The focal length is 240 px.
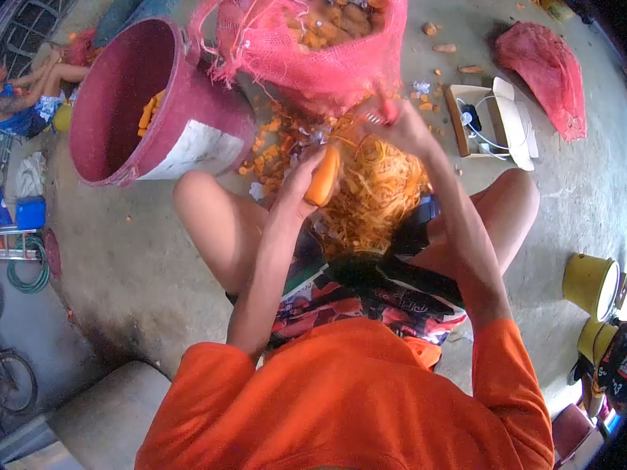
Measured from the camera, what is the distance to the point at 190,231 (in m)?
0.411

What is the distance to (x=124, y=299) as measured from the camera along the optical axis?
1.028m

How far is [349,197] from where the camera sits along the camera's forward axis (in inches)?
27.82

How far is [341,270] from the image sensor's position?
0.515 m

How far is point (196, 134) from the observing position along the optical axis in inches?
18.86

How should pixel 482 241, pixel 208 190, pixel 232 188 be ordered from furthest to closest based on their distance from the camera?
pixel 232 188 → pixel 208 190 → pixel 482 241

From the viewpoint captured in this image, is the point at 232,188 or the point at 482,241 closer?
the point at 482,241

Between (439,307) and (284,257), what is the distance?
0.295 m

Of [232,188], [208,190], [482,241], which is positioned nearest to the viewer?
[482,241]

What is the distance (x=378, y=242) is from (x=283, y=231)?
18.43 inches

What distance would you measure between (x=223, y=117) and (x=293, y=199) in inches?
13.80

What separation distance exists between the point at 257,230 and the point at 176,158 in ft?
0.900

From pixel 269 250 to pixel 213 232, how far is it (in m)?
0.111

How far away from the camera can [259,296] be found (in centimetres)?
37.6

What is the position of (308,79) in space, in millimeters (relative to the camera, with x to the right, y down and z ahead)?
(-4, -300, 399)

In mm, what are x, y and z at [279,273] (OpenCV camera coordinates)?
(-55, 63, 394)

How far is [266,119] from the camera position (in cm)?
79.9

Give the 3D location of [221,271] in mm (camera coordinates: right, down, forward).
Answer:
(-170, 69, 422)

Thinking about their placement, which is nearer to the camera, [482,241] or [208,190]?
[482,241]

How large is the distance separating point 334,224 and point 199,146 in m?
0.479

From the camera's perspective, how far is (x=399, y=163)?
0.661 metres

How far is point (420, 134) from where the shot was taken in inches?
13.34
